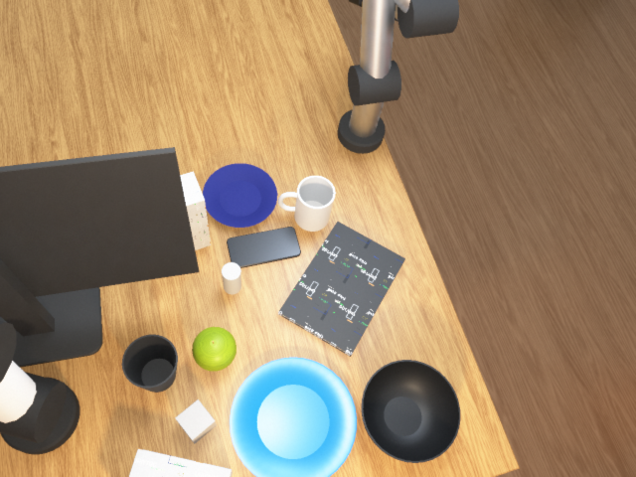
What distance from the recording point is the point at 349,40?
2.641 m

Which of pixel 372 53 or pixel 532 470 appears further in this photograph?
pixel 532 470

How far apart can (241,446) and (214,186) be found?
532 mm

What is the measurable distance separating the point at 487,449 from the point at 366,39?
2.615 ft

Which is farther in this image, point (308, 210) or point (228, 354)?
point (308, 210)

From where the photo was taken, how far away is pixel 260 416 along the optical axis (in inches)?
42.53

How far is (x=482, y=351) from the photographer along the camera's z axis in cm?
206.2

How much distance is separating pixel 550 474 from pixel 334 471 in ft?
3.825

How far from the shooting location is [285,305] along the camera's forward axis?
1.170 meters

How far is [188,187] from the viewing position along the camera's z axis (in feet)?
3.500

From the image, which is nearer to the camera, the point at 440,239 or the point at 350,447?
the point at 350,447

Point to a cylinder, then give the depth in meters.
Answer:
[232, 278], 1.115 meters

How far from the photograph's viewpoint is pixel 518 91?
2.604 m

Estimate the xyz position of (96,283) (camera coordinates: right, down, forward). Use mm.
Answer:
(-377, 77, 1023)

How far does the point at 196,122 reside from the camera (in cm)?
135.5

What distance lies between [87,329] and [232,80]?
66.0 centimetres

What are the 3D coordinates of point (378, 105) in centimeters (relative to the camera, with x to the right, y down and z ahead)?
(12.5, -27.6, 124.7)

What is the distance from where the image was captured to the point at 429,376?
1.102 metres
